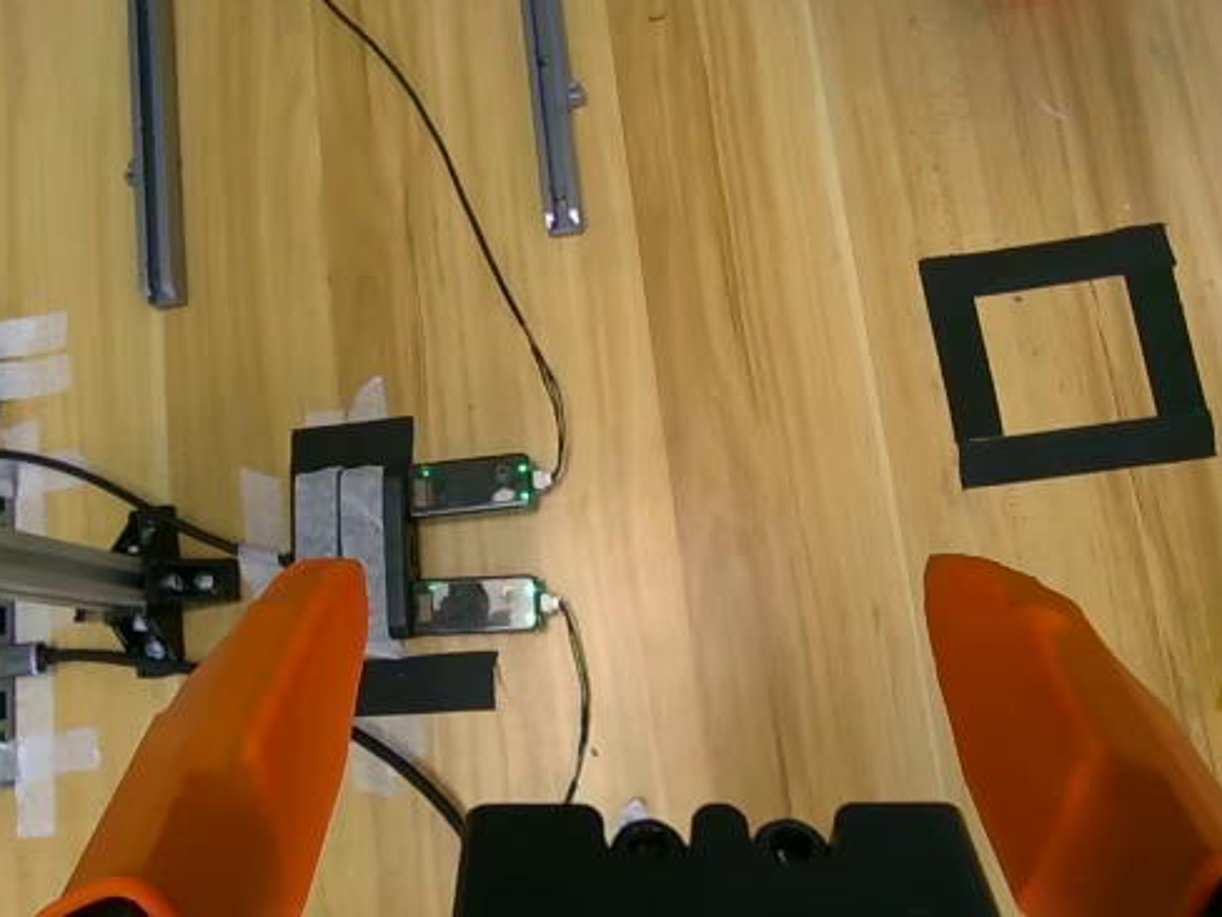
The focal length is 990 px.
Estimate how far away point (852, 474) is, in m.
0.411
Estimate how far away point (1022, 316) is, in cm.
41.3
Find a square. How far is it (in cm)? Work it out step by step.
Location: (1178, 434)
Opposite edges: (941, 377), (1187, 340)
Apparent span = sqrt((1187 - 941)^2 + (377 - 340)^2) = 249 px
Actual span: about 10.1 cm
Depth = focal length * actual span / apparent span = 990 * 10.1 / 249 = 40.2 cm
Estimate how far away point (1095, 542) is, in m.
0.396
